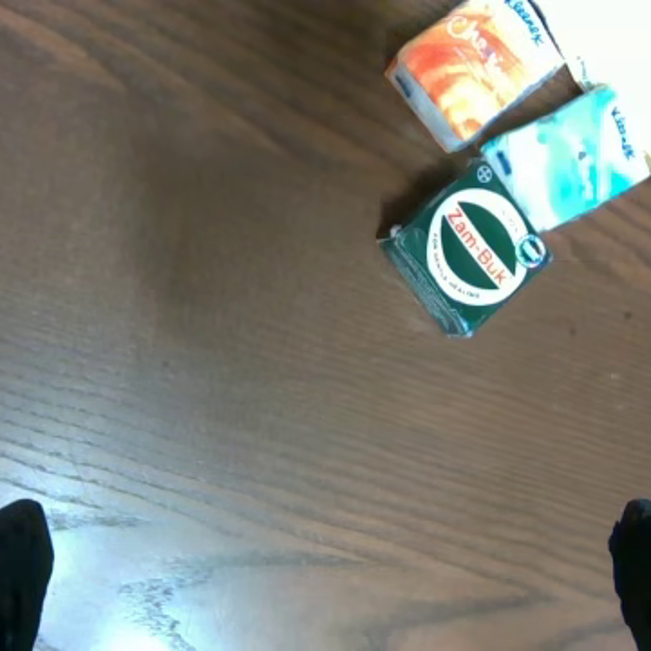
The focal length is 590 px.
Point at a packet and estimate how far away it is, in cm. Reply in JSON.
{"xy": [469, 252], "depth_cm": 27.7}
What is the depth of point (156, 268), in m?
0.265
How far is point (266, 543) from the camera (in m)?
0.281
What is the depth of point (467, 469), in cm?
30.9
